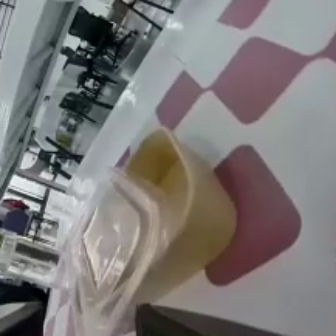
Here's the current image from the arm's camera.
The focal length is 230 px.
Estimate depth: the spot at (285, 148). Somewhere near 14.6 centimeters.
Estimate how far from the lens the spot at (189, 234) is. About 12.7 centimeters from the camera.
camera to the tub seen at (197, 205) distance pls Depth: 12.5 centimeters.
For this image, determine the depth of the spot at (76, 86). Approximately 216.4 centimeters.
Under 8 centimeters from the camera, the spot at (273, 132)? Nope
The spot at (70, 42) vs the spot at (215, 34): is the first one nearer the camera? Nope
